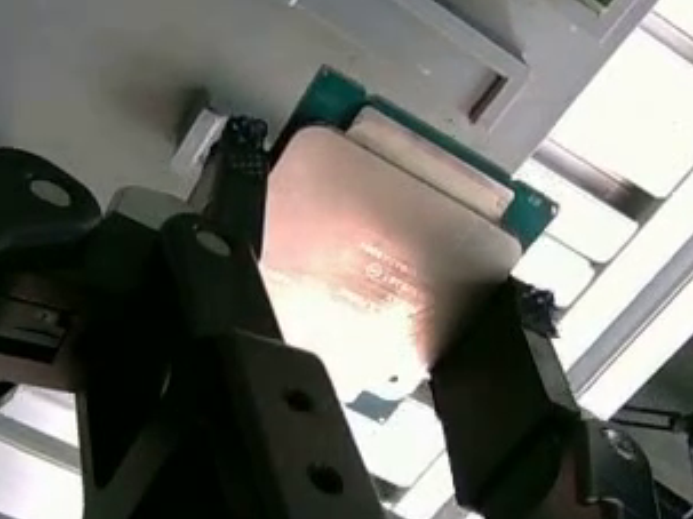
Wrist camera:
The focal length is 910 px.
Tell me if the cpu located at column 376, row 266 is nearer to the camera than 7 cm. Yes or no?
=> no
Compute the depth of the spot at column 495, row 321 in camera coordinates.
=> Close to 14.8 cm.
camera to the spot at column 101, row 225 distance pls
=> Its depth is about 11.0 cm.
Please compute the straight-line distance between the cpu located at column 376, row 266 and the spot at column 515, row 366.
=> Around 2.7 cm, point to point.
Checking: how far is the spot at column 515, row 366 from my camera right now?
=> Approximately 13.7 cm.
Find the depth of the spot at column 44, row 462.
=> Roughly 28.3 cm.
